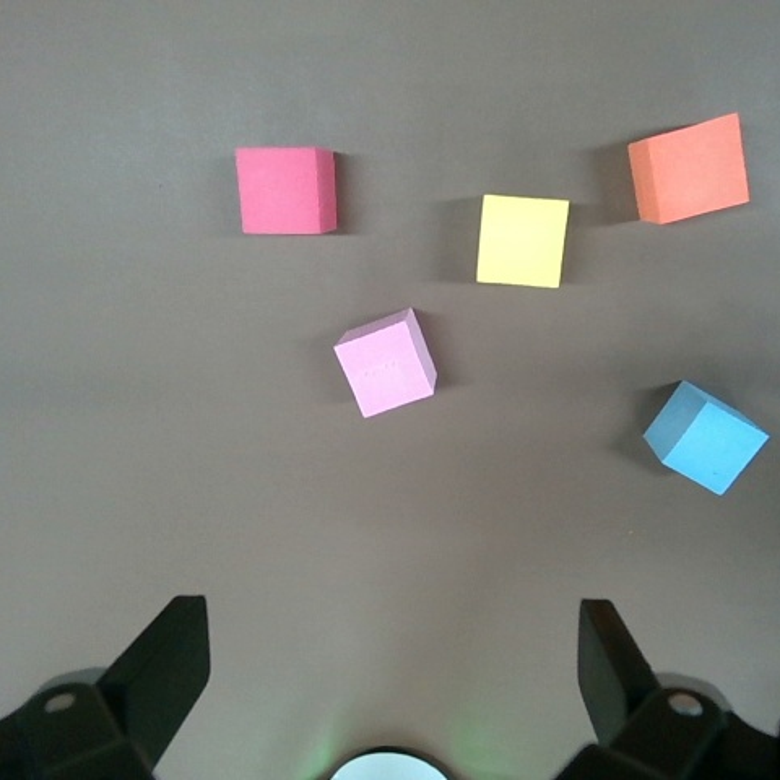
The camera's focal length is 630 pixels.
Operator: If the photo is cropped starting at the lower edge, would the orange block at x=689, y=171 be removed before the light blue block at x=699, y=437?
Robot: No.
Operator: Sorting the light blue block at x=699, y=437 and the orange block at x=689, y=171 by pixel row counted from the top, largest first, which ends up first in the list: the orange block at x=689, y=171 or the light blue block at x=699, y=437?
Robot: The light blue block.
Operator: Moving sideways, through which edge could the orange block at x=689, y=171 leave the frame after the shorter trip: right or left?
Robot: Right.
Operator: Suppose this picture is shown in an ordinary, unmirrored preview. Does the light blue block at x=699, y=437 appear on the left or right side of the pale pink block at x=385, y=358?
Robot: Right.
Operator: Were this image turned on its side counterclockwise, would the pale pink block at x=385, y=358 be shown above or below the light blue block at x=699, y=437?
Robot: Below.
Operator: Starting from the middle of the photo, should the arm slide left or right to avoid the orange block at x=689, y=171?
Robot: Left.
